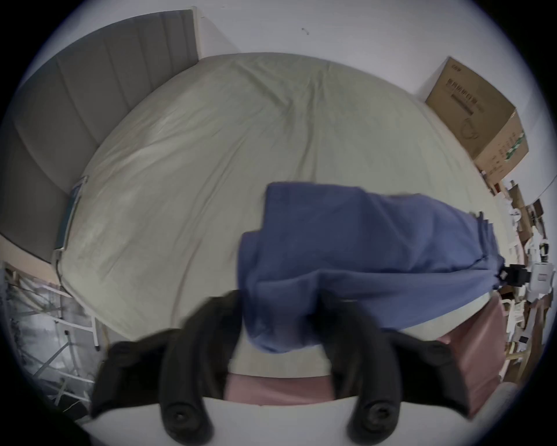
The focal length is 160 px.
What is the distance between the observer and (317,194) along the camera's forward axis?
184mm

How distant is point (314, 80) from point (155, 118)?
1.435 feet

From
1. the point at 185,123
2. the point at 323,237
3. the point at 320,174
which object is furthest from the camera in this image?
the point at 185,123

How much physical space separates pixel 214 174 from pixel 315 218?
0.13 metres

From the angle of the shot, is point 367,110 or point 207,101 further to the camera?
point 367,110

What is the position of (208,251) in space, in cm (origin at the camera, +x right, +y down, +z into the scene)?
(-7.0, 2.8, 15.3)

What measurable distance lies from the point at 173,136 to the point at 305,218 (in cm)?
25.9

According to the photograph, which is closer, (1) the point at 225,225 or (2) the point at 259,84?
(1) the point at 225,225

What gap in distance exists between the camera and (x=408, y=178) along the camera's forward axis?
0.22 metres

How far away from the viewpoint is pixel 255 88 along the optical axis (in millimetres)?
302

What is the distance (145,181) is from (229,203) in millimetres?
144

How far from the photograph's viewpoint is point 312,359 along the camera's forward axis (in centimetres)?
11.7

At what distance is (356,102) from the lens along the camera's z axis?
1.055 feet

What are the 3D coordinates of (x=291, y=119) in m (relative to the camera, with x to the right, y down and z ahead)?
(0.022, -0.180, 0.250)

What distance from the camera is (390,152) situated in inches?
9.62

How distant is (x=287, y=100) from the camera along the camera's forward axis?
0.925 ft

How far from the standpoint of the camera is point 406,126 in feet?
1.03

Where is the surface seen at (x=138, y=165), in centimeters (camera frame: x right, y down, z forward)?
(-22.9, -9.5, 19.4)

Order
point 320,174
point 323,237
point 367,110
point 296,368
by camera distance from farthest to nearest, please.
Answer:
point 367,110, point 320,174, point 323,237, point 296,368

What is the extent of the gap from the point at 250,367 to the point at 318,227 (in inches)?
6.13

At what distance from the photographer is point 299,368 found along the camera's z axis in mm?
113

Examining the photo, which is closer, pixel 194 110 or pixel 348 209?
pixel 348 209

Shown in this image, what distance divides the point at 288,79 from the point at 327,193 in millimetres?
404
